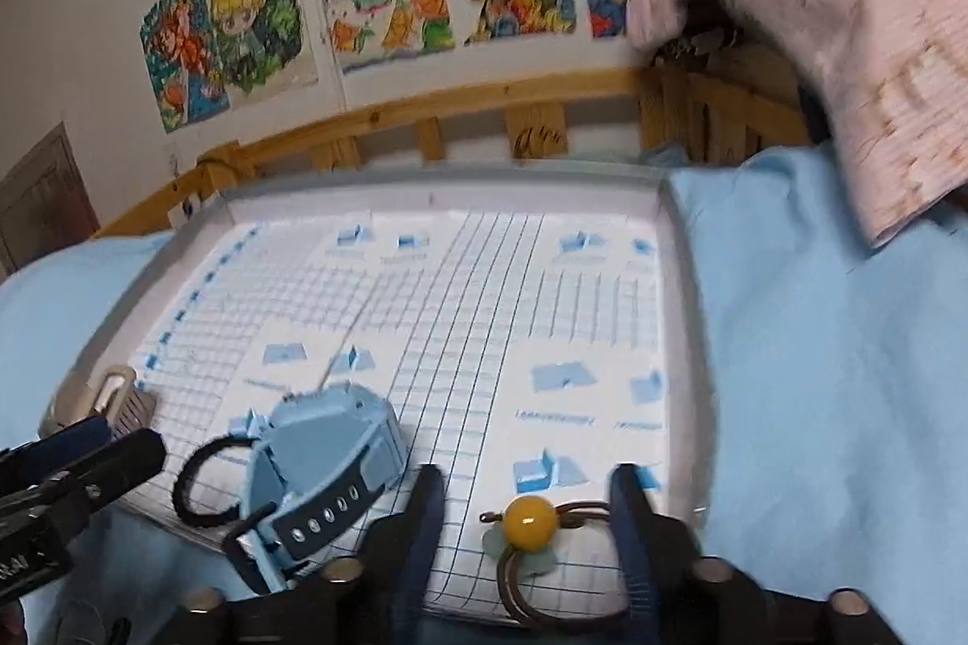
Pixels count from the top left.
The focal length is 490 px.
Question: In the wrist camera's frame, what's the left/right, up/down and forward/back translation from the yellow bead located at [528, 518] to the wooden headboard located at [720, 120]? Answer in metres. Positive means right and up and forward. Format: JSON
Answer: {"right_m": 0.335, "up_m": 0.448, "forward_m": 0.555}

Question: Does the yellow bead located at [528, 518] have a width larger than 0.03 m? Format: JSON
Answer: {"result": false}

